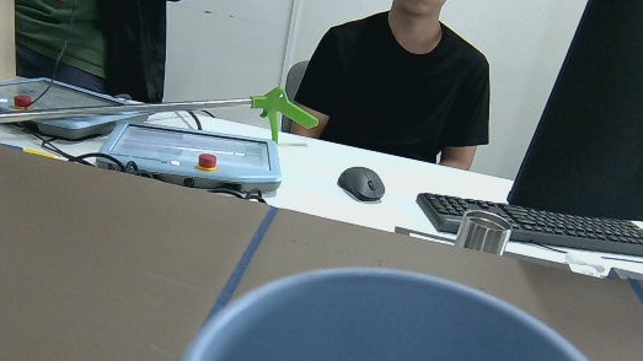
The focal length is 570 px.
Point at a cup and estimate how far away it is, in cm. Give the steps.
Pixel: (485, 231)
Edge pixels: (460, 226), (509, 236)
Size in pixels = sqrt((509 - 460)^2 + (236 - 226)^2) = 50 px
Real size ≈ 5.6 cm
Distance from the camera = focal length * real size / size in pixels = 570 * 5.6 / 50 = 63.8 cm
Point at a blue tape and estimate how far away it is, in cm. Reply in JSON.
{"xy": [637, 289], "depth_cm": 61.2}
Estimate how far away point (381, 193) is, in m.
1.004
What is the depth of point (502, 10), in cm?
231.1
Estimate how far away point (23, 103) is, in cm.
101.4
